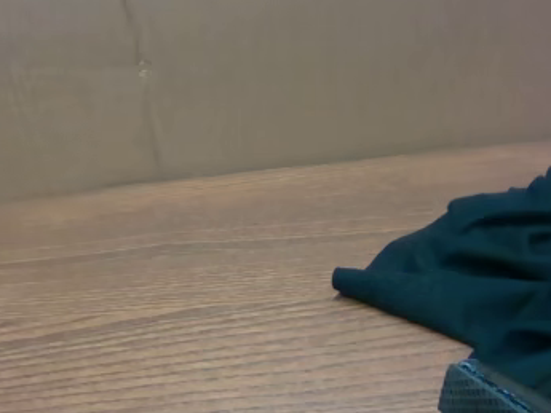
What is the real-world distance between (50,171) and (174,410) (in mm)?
408

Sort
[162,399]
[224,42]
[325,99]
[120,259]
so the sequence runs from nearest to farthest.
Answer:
1. [162,399]
2. [120,259]
3. [224,42]
4. [325,99]

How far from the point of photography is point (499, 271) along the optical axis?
0.390 metres

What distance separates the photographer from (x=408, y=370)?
341mm

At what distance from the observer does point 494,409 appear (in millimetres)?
85

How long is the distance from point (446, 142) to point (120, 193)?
1.298ft

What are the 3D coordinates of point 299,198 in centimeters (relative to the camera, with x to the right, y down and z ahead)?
(2.3, -0.9, 56.5)

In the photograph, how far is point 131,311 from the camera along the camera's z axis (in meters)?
0.410

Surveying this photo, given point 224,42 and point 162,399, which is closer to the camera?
point 162,399

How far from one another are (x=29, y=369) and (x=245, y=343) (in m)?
0.158

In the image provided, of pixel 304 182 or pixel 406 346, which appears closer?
pixel 406 346

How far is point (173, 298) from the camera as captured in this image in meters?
0.422

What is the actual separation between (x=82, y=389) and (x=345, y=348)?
7.11 inches

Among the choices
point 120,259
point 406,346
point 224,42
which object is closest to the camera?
point 406,346

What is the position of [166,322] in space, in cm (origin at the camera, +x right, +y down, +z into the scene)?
(-8.5, 9.0, 39.5)

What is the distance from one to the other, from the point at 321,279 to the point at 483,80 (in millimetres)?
336

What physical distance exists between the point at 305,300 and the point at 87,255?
8.82 inches

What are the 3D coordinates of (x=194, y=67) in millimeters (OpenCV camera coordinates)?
(-93, -157, 576)

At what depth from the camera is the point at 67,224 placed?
554 mm

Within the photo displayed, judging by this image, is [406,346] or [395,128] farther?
[395,128]

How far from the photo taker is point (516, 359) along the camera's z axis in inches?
13.13

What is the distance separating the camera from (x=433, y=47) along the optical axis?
0.595m

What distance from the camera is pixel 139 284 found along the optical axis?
1.448 ft
